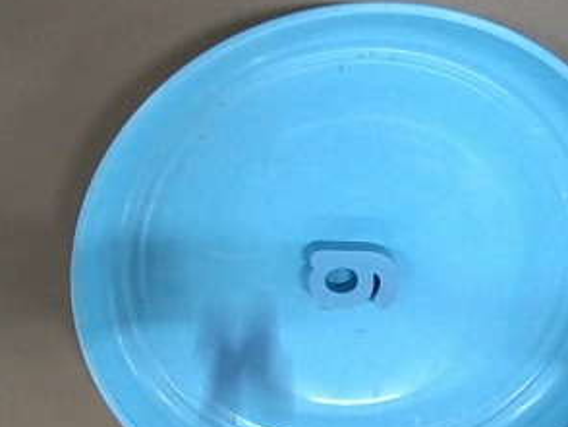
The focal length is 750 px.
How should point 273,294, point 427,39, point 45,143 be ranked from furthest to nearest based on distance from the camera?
point 273,294
point 45,143
point 427,39

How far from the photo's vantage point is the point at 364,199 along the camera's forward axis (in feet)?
0.863

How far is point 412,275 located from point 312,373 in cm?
5.5

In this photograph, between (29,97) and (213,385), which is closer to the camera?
(29,97)

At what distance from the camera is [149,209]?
0.256 metres

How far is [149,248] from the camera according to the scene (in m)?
0.262

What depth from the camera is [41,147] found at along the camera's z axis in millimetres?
256

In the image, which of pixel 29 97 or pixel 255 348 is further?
pixel 255 348

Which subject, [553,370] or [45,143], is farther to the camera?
[553,370]

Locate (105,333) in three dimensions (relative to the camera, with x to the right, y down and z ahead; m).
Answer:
(-0.062, 0.042, 0.262)

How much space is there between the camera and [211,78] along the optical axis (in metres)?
0.232

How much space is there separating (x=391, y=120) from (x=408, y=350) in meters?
0.091

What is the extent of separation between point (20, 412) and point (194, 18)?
6.64 inches

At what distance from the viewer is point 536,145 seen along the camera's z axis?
25.2 cm

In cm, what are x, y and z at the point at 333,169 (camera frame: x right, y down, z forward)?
(1.7, -1.5, 25.8)

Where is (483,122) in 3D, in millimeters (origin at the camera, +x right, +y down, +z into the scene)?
(67, -31, 251)

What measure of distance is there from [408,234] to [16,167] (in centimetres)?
13.9

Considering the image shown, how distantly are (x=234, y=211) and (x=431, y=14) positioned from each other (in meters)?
0.094

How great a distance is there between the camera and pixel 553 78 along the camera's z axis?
231 millimetres

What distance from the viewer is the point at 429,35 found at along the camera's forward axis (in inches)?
9.07

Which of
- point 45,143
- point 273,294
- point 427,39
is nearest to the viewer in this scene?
point 427,39

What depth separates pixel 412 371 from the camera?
11.40 inches

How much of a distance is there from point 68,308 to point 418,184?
13.6 centimetres
